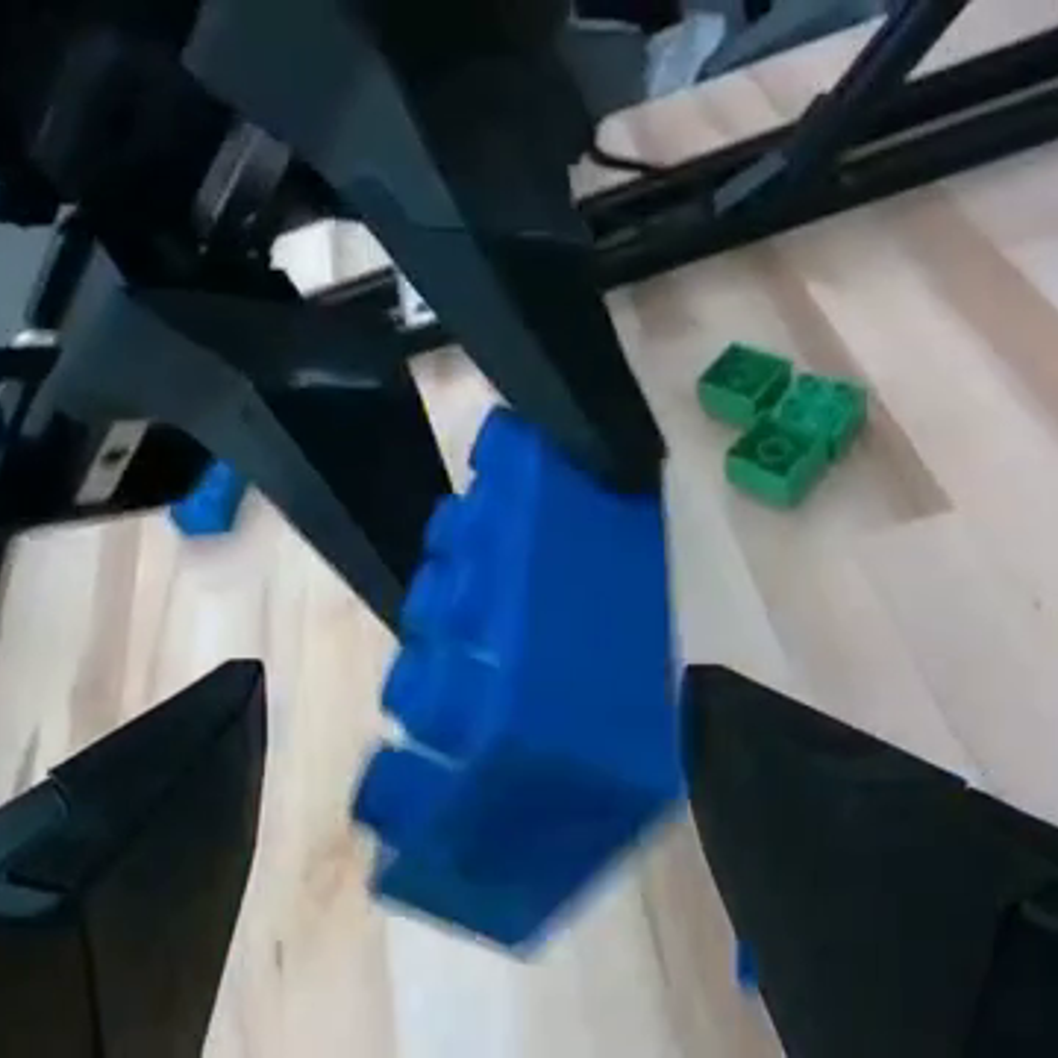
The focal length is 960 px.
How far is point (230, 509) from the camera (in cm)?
54.1
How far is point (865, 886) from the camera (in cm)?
7.2
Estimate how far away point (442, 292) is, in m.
0.12
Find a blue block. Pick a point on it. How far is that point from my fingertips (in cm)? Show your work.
Where the fingertips would meet: pixel (479, 705), depth ≈ 11.0 cm
Blue block: pixel (530, 780), depth ≈ 8.8 cm
Ahead = object depth - fingertip depth = 8.8 - 11.0 = -2.2 cm
Right of the fingertips ≈ 0.3 cm
Down from the fingertips ≈ 0.3 cm
Total distance = sqrt(ahead^2 + right^2 + down^2) = sqrt((-2.2)^2 + 0.3^2 + 0.3^2) = 2.2 cm
